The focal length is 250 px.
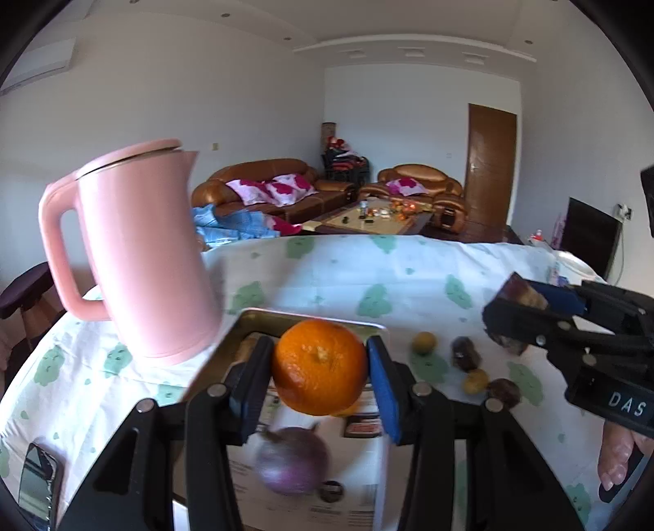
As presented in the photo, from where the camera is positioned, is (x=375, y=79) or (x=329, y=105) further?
(x=329, y=105)

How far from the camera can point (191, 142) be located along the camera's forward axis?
2073 mm

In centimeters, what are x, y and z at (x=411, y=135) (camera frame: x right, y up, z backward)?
(152.2, 240.1, -345.3)

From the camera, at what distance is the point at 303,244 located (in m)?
0.378

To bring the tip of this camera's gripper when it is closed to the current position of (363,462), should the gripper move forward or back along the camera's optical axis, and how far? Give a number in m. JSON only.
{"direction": "forward", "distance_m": 0.020}

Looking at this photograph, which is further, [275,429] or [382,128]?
[382,128]

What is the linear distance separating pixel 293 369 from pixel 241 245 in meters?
0.316

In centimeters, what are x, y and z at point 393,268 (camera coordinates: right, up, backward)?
(11.3, 1.8, -37.0)

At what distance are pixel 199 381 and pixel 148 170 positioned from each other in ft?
0.604

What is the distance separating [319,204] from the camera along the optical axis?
2.677 meters

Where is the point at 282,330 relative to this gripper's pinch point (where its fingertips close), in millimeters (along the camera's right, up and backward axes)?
(-40, -20, -131)

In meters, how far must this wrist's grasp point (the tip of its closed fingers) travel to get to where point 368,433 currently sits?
0.108

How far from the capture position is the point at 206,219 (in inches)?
46.38

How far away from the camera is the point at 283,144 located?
3260 mm

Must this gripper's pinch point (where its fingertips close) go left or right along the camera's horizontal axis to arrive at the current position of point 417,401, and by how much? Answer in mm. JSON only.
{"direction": "right", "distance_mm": 32}

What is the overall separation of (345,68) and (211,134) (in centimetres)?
301.1

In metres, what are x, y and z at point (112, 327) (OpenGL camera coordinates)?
(-0.298, -0.069, -0.261)

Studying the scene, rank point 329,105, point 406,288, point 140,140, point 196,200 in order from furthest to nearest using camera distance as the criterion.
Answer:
point 329,105 → point 196,200 → point 140,140 → point 406,288

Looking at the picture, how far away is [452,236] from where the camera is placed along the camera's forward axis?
2.857 metres

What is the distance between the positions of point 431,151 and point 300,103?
7.509ft

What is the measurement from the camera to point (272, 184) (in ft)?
8.386

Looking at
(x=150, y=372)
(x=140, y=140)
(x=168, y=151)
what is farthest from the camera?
(x=140, y=140)

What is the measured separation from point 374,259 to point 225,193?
88.80 inches

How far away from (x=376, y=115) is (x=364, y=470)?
15.139ft

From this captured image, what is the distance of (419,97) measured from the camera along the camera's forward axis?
10.116 feet

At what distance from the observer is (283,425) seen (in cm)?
18.1

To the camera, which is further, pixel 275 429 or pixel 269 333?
pixel 269 333
